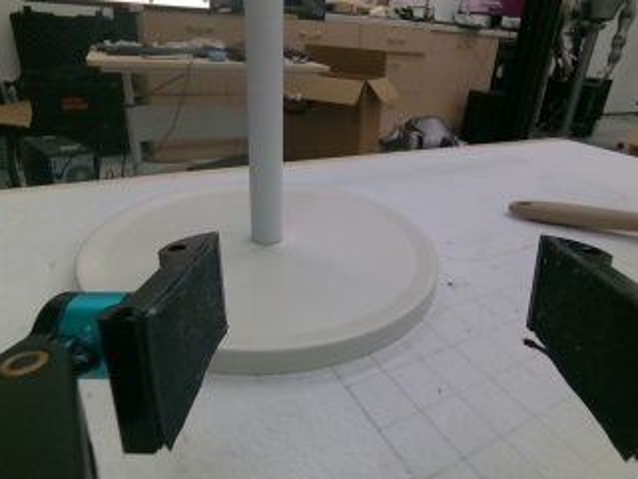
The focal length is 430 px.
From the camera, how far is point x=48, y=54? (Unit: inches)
98.5
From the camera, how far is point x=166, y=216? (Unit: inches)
11.8
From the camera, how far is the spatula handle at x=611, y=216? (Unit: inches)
12.9
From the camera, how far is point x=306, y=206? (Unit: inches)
12.7
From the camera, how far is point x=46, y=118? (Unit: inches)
96.4
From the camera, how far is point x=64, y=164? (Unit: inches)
59.4
